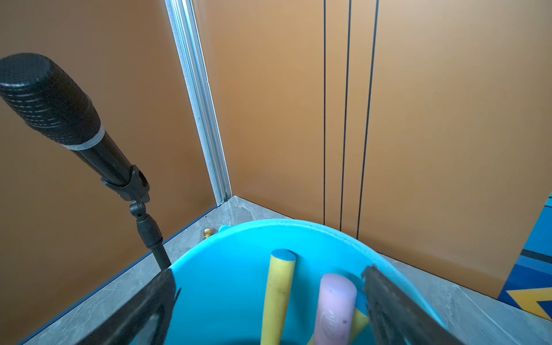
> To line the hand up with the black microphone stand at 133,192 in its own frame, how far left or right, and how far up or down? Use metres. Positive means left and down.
(0.190, 0.058)
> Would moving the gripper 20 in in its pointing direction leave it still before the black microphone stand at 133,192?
no
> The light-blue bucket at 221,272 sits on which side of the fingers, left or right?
left
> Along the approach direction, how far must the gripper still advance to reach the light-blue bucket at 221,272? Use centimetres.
6.9
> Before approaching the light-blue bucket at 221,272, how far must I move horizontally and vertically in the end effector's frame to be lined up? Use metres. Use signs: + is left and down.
(0.051, 0.088)
